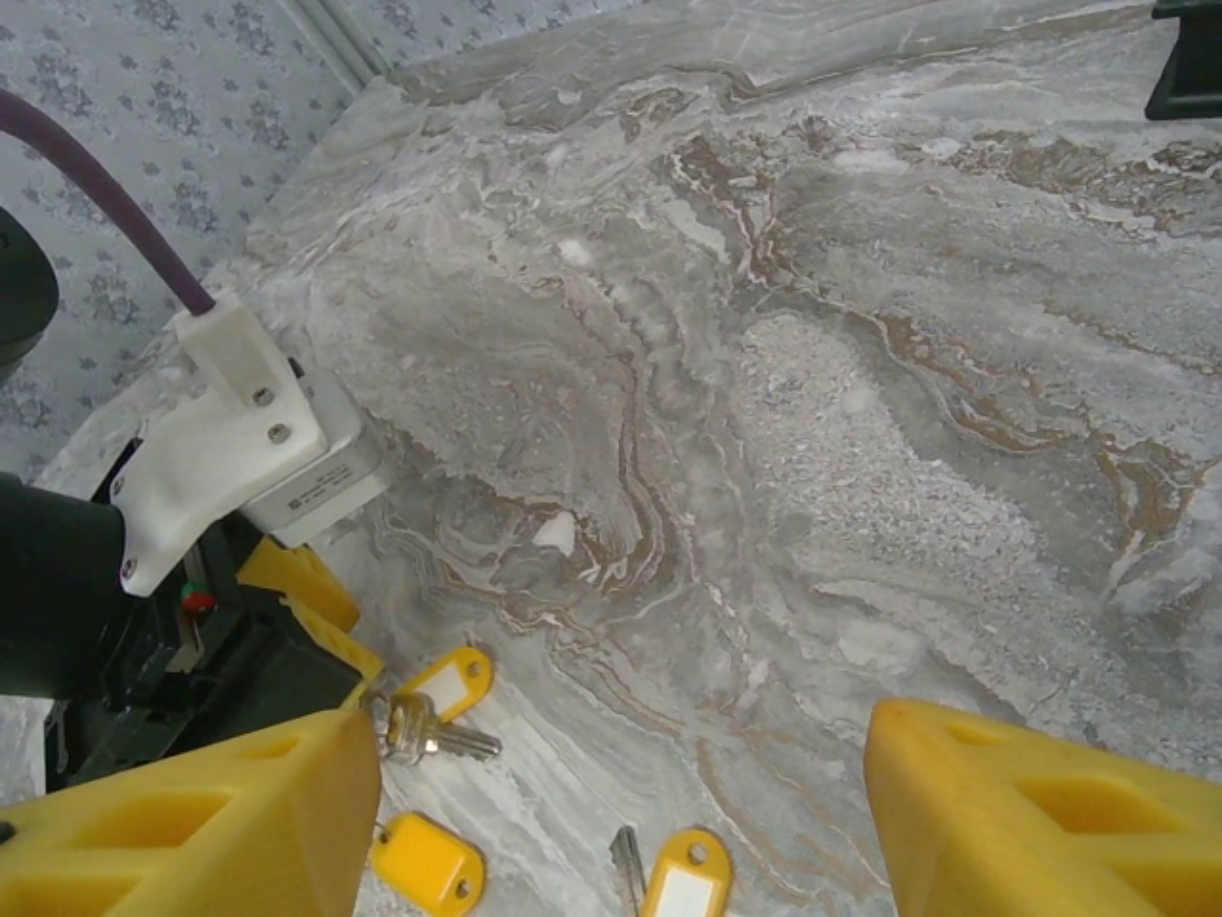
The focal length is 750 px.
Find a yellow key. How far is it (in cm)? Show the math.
Location: (694, 870)
Edges: (653, 873), (732, 873)
Span in pixels = 732 - 653 = 79 px
Physical span ≈ 2.3 cm
Depth = focal length * physical span / span in pixels = 750 * 2.3 / 79 = 21.8 cm
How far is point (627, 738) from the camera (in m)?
0.241
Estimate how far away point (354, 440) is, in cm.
20.7
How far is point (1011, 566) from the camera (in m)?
0.215
